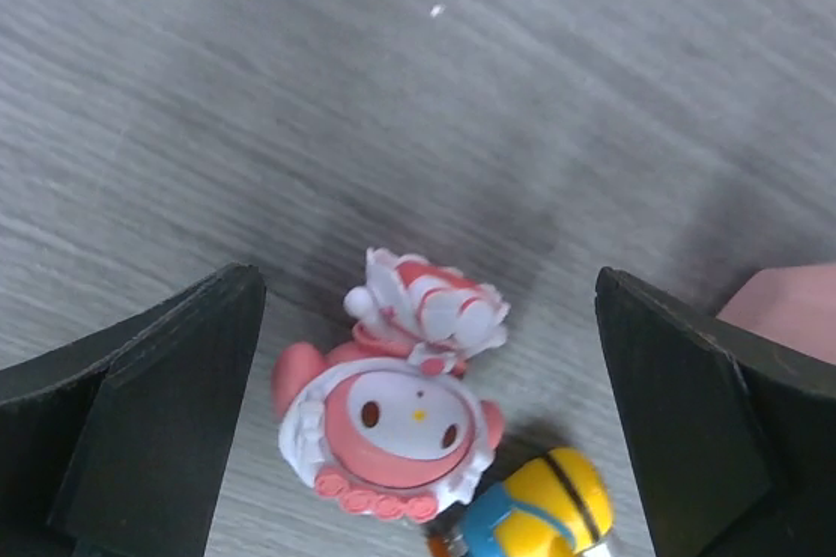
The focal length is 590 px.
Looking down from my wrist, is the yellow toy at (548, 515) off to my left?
no
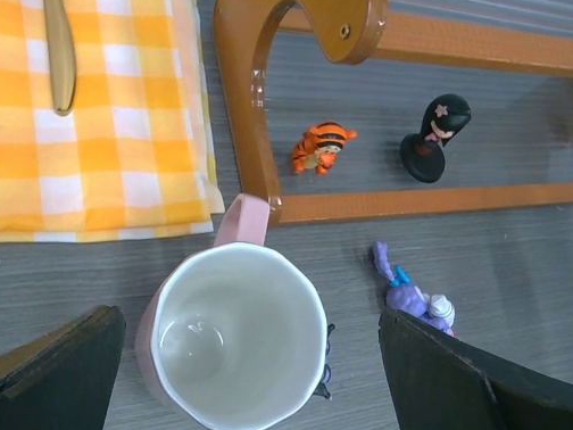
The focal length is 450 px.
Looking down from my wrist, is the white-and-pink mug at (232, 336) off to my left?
yes
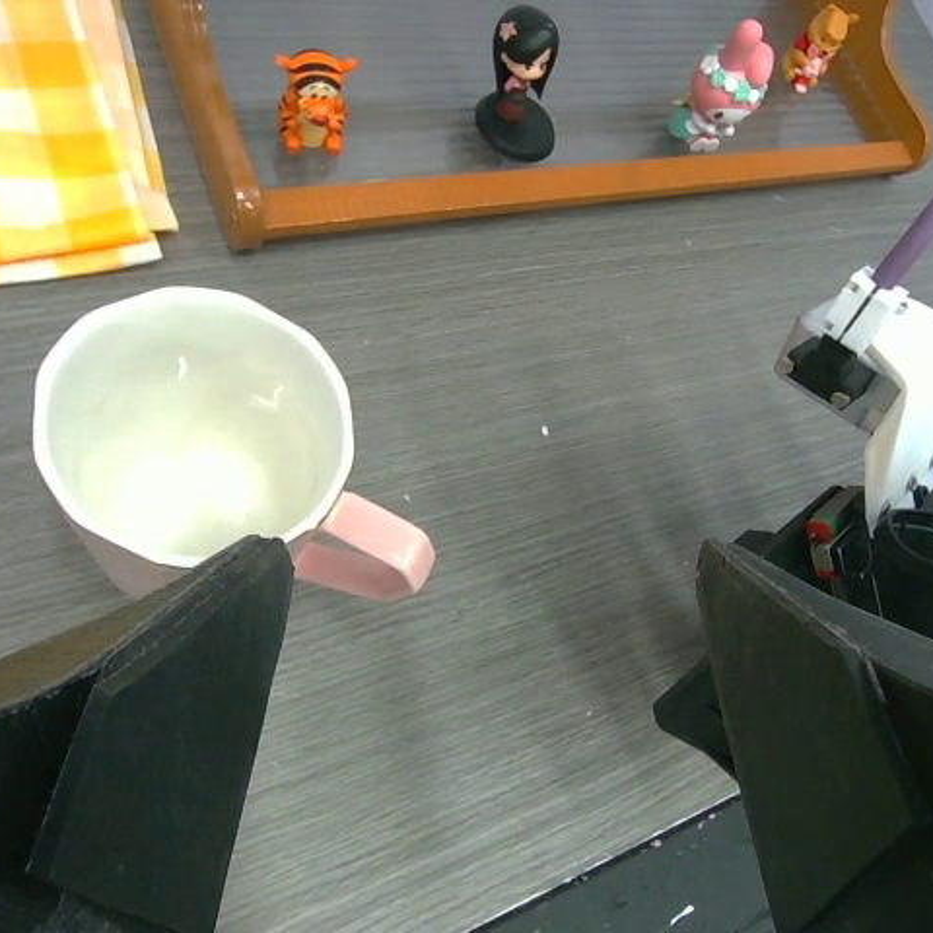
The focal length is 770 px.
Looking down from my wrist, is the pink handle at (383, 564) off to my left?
yes
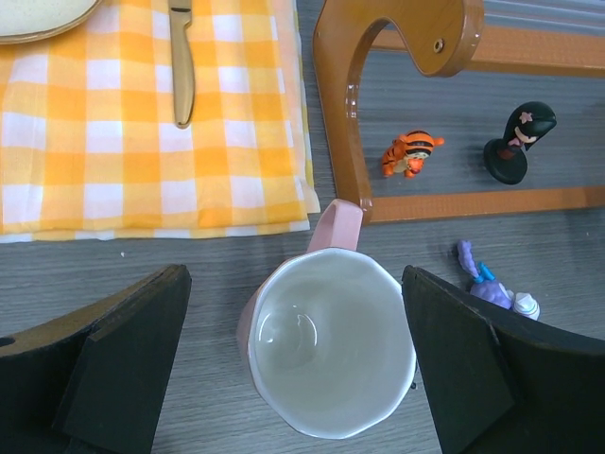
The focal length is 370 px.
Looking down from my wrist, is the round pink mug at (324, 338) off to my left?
no
